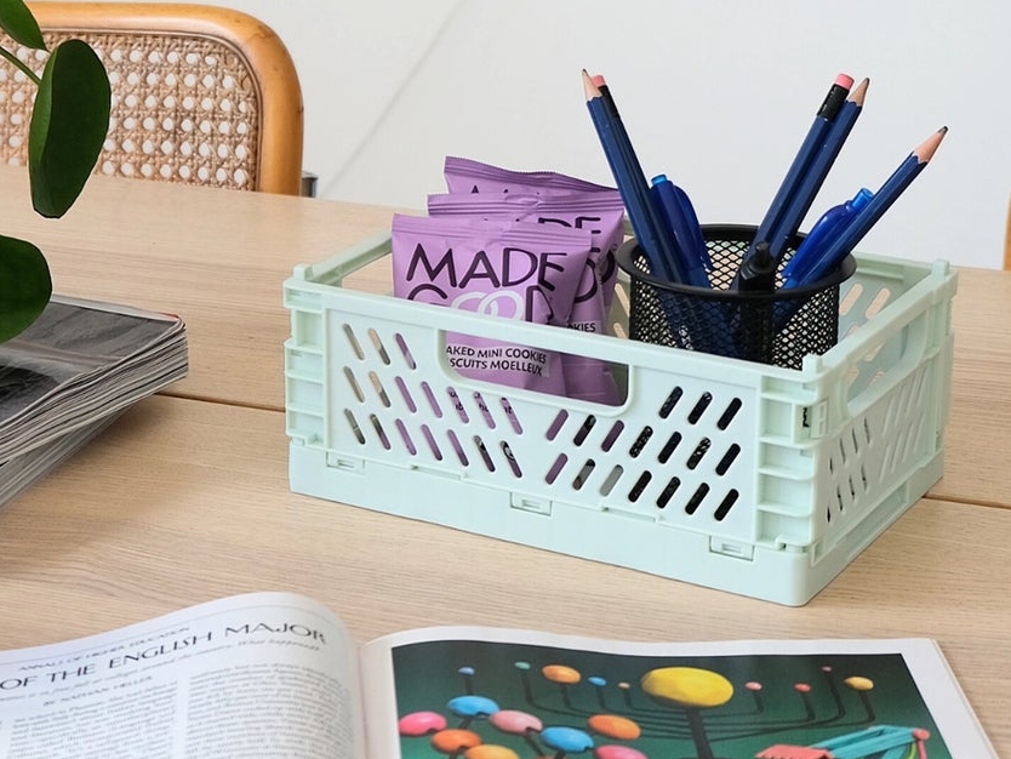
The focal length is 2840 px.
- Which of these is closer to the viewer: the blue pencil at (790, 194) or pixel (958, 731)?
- pixel (958, 731)
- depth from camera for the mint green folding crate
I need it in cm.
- 106.6 centimeters
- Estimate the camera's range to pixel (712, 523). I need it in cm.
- 105.5 centimeters
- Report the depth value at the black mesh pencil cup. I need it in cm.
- 108.7 centimeters
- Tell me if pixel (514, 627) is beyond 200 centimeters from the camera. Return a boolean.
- false
